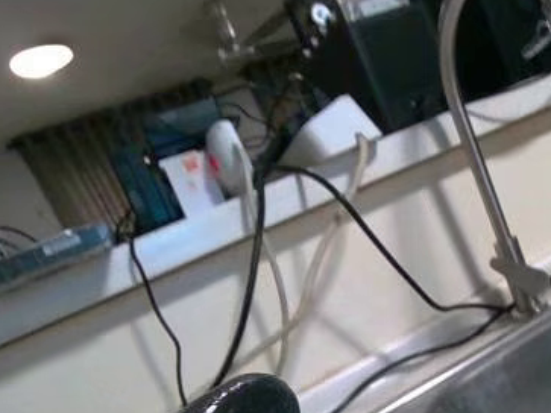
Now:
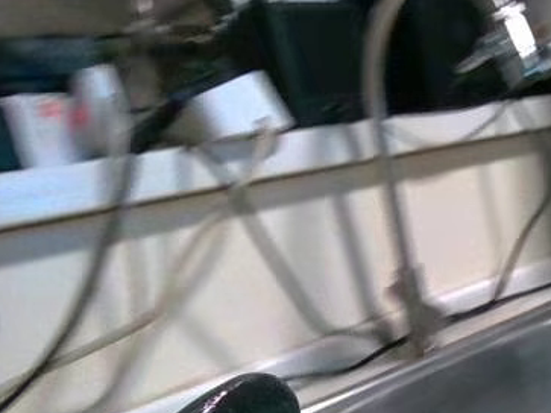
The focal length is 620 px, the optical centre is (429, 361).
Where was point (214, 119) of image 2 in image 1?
[319, 143]
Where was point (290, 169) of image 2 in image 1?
[389, 170]
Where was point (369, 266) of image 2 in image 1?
[471, 243]
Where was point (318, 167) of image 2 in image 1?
[412, 163]
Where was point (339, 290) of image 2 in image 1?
[448, 270]
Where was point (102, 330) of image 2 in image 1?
[261, 337]
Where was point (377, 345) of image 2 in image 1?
[490, 313]
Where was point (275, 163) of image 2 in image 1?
[376, 168]
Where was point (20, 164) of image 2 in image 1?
[179, 214]
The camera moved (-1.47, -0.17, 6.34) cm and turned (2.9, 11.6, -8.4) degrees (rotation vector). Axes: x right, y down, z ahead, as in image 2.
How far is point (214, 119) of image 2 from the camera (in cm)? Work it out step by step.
Same point in image 1: (319, 143)
Lens distortion: small
Corrected for the turn = (319, 143) rotated by (-2.9, -11.6, 8.4) degrees = (219, 144)
Disparity in y = 144 - 119 = 25 px
Pixels from centre = 144 - 361 = -217 px
Depth = (focal length * move down - pixels from centre * move ahead) / disparity = (620 * (-0.17) - (-217) * 6.34) / 25 = (-105.4 - (-1375.78)) / 25 = 1270.38 / 25 = 50.8 cm
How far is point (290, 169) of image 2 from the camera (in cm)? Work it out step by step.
Same point in image 1: (389, 170)
Lens distortion: small
Corrected for the turn = (389, 170) rotated by (-2.9, -11.6, 8.4) degrees = (288, 186)
Disparity in y = 186 - 169 = 17 px
Pixels from centre = 186 - 361 = -175 px
Depth = (focal length * move down - pixels from centre * move ahead) / disparity = (620 * (-0.17) - (-175) * 6.34) / 17 = (-105.4 - (-1109.5)) / 17 = 1004.1 / 17 = 59.1 cm
